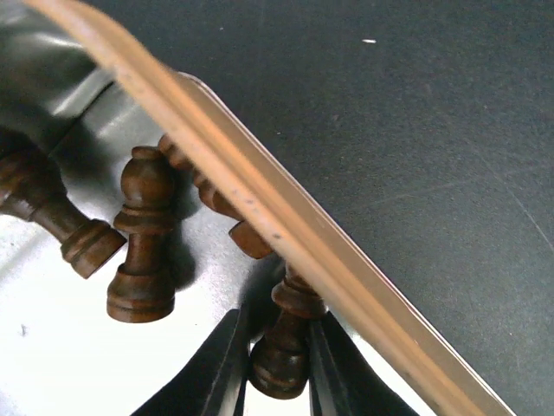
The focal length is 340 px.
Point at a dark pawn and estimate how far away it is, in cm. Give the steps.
Pixel: (141, 292)
Opposite edges: (140, 322), (142, 147)
Apparent size = sqrt((142 - 140)^2 + (322 - 147)^2) = 175 px
True size ≈ 4.4 cm
Distance = focal length * true size / apparent size = 340 * 4.4 / 175 = 8.5 cm
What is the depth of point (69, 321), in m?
0.11
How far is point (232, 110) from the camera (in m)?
0.09
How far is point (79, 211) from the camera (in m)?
0.09
